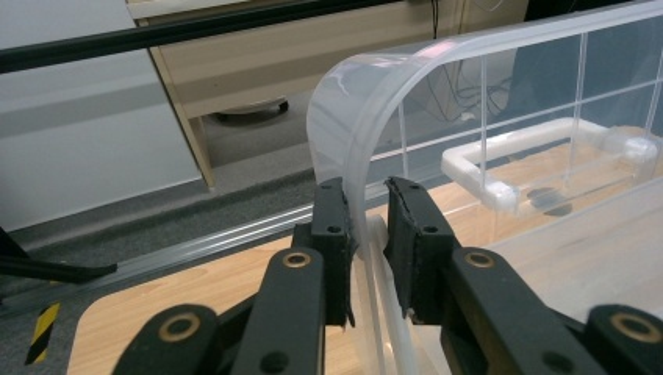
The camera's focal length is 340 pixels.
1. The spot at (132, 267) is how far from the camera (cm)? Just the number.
112.6
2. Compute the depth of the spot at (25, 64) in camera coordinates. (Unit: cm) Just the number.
71.0
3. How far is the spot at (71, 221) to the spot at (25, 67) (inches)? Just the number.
29.8
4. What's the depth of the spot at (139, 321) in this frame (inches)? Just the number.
13.4
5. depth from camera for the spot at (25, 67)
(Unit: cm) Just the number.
71.3
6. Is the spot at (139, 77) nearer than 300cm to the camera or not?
yes
